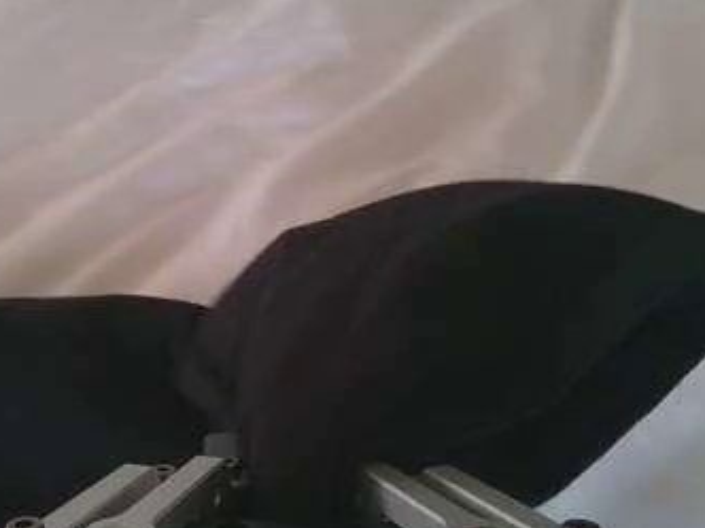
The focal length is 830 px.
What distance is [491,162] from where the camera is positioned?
38.3cm

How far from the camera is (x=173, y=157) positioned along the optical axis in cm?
41.3

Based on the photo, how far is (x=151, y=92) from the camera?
18.05 inches

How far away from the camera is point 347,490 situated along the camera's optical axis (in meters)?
0.18

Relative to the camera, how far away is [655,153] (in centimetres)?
38.0

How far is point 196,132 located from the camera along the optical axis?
1.396 feet

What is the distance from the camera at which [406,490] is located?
0.528 feet

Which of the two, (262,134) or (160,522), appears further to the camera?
(262,134)

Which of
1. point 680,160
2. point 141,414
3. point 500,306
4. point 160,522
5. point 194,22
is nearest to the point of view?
point 160,522

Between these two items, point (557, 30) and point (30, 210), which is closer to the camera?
point (30, 210)

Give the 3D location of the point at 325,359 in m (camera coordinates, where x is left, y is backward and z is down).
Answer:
(0.006, -0.187, 0.021)

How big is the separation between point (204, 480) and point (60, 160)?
301 mm

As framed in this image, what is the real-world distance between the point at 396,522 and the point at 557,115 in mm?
289

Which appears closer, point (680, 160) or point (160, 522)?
point (160, 522)

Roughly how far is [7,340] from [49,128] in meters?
0.18

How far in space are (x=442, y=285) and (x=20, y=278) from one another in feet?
0.78

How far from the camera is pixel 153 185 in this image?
39.9 centimetres

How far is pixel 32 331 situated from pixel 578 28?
1.078ft

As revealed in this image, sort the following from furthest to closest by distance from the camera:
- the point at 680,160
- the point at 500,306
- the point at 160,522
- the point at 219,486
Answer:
the point at 680,160, the point at 500,306, the point at 219,486, the point at 160,522

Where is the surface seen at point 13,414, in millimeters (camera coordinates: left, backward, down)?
(117, -276, 53)

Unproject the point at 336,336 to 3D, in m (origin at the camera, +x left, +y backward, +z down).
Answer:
(0.004, -0.191, 0.016)

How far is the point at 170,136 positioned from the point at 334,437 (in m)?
0.28

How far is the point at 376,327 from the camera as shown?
188mm
